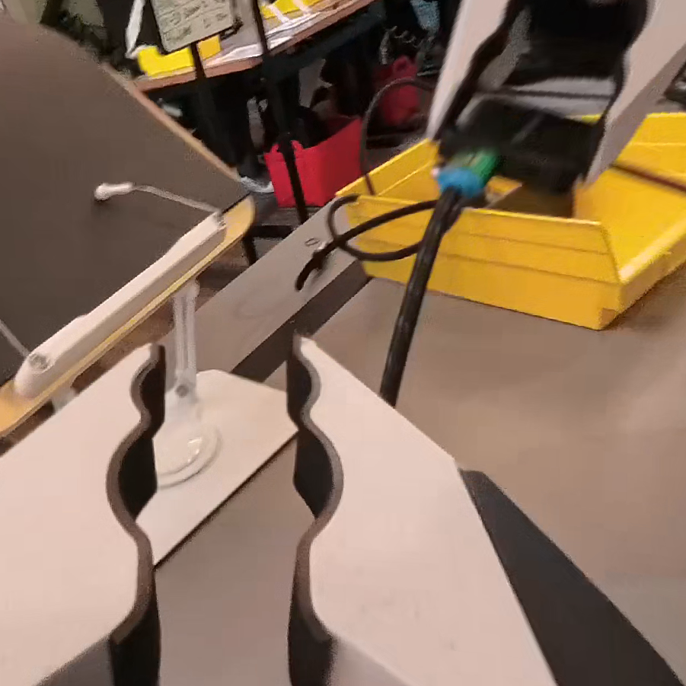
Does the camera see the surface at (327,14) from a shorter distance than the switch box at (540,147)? nope
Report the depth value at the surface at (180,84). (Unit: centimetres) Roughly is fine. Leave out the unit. 252
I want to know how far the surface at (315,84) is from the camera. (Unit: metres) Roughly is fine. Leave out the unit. 3.88
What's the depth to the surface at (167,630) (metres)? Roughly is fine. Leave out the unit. 0.37
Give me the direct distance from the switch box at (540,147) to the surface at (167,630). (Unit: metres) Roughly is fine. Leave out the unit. 0.34
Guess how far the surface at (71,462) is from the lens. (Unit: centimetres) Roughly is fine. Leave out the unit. 9
